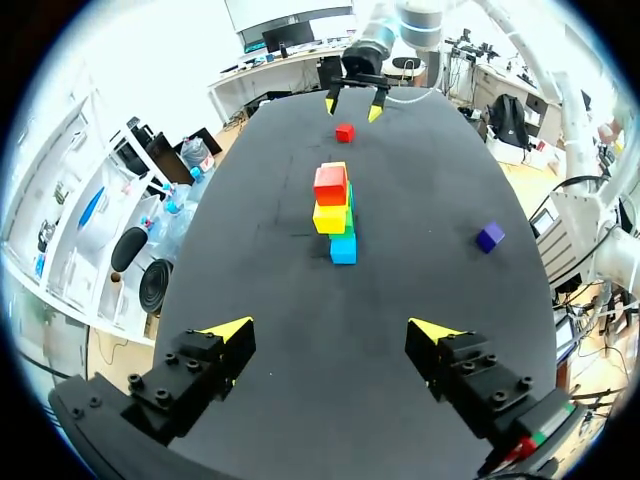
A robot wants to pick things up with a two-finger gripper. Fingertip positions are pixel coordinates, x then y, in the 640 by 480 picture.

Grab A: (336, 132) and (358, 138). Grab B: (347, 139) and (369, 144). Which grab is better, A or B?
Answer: A

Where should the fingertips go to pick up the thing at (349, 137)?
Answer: [[328, 137], [363, 138]]

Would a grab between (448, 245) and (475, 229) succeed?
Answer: No

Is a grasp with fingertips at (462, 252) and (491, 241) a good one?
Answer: No

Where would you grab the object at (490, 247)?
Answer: [[477, 225], [500, 255]]

